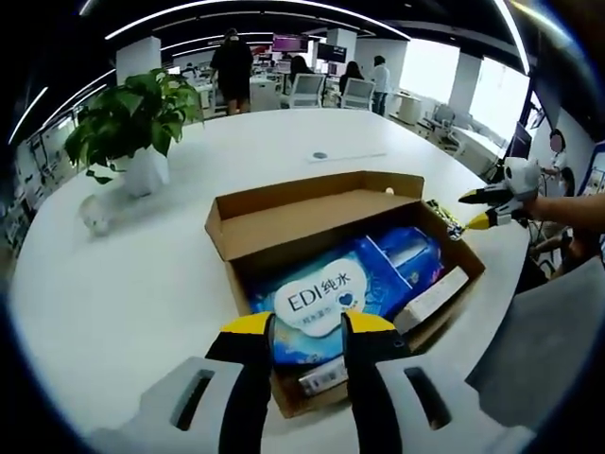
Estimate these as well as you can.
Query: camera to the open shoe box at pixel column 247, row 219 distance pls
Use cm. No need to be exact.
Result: It's roughly 30 centimetres from the lens.
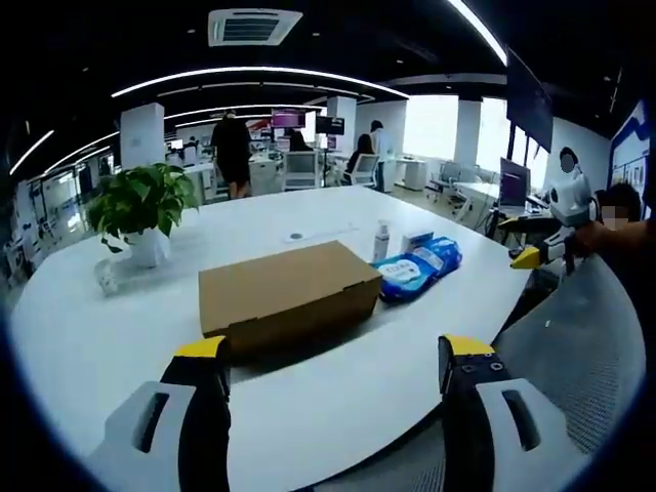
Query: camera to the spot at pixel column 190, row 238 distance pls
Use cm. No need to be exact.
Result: It's roughly 65 centimetres from the lens.
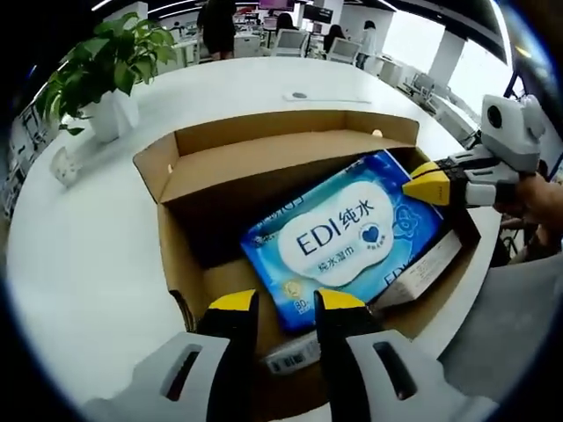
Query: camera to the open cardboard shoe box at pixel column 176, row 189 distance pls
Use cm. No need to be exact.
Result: It's roughly 13 centimetres from the lens.
